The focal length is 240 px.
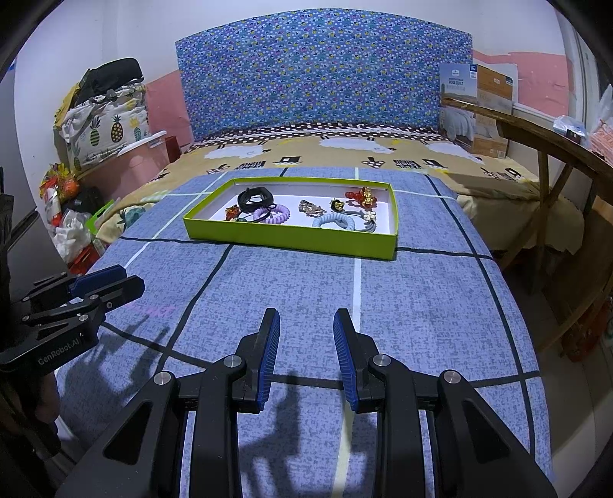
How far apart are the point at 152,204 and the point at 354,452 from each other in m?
0.79

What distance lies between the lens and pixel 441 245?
26.2 cm

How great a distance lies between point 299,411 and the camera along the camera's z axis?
0.14m

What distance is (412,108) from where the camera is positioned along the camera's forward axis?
45.97 inches

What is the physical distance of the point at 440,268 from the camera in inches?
9.12

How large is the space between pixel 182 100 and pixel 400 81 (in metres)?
1.43

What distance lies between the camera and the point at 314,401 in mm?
141

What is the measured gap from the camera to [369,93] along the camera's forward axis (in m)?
1.15

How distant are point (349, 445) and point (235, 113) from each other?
5.415 feet

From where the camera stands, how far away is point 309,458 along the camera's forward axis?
10.8 cm

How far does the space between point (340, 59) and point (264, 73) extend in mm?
471

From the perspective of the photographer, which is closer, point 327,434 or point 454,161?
point 327,434

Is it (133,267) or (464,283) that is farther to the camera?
(133,267)

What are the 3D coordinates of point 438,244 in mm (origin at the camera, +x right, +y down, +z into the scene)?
(169, -16, 264)

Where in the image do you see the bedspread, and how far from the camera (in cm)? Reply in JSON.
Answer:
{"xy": [422, 299], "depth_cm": 20.3}

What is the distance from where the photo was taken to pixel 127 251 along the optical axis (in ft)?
0.99

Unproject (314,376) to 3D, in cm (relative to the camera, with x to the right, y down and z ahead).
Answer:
(0.7, 8.7, 15.6)

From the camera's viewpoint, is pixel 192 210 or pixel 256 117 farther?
pixel 256 117
